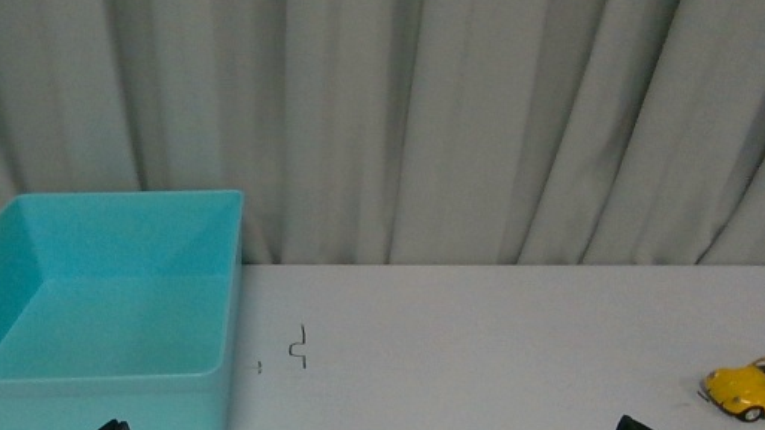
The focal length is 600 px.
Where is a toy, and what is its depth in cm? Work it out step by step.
Position in the image: (749, 391)
Endpoints: (742, 368), (751, 421)
Size in the image = √((751 - 742)² + (421 - 368)²) = 54 px
Physical size ≈ 4.3 cm
Depth = focal length · physical size / size in the image = 600 · 4.3 / 54 = 47.8 cm
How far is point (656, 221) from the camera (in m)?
0.615
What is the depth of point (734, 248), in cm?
63.7
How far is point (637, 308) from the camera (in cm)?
67.0
